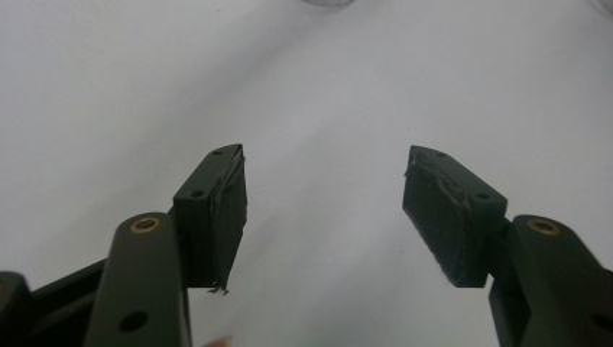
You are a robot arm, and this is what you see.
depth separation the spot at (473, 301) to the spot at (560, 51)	2.5 inches
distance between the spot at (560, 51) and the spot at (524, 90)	2.0 inches
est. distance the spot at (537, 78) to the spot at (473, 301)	6.0 inches
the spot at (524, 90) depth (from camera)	7.9 inches
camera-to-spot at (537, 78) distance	8.1 inches
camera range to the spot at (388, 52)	7.8 inches
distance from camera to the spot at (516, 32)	8.6 inches
